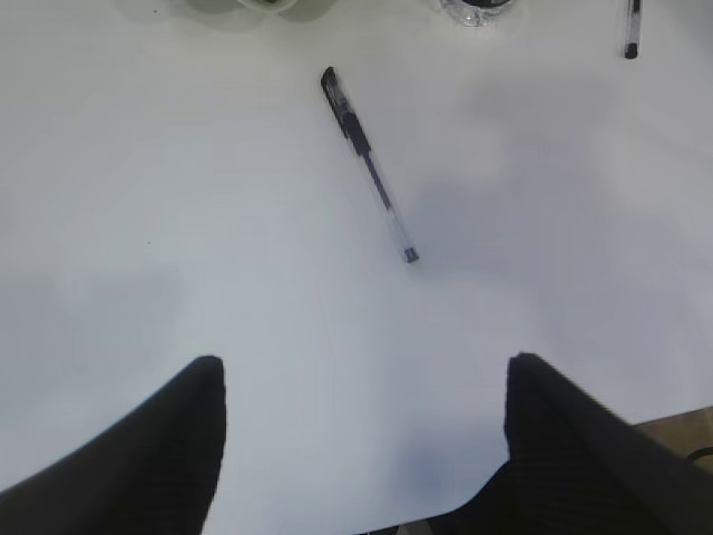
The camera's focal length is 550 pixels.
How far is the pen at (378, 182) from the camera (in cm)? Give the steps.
Actual span ~ 15.0 cm
Opposite edges: (324, 72), (416, 261)
Apparent span = sqrt((416 - 324)**2 + (261 - 72)**2) = 210 px
Distance = focal length * actual span / apparent span = 550 * 15.0 / 210 = 39.3 cm
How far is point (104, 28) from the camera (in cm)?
39.4
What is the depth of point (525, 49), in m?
0.408
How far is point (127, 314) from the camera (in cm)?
35.3
